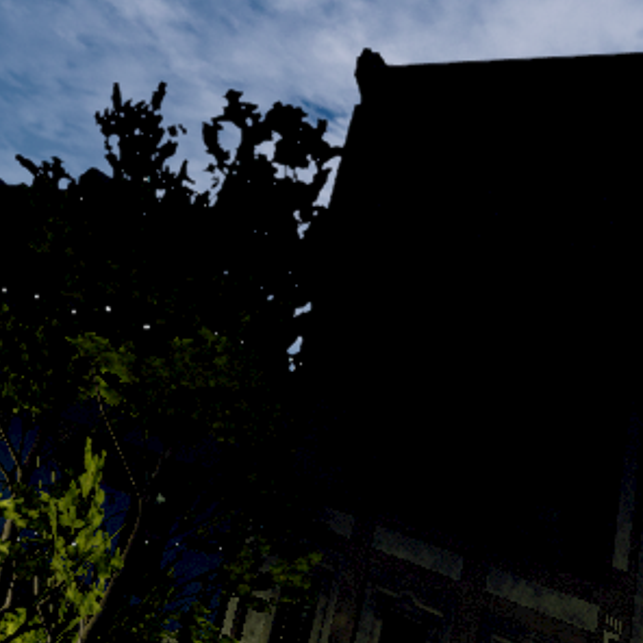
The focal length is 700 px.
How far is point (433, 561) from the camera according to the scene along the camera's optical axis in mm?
10581

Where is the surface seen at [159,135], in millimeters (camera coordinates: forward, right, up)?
(9370, -2345, 2716)

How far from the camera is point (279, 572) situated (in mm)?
9321

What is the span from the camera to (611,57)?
1077cm

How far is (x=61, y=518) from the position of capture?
8022 millimetres

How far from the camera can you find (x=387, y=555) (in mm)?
10779

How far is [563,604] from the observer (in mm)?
9843

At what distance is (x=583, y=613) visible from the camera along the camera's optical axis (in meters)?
9.74

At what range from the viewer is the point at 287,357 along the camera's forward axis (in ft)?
31.2

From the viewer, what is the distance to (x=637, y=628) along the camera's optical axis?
31.2 ft
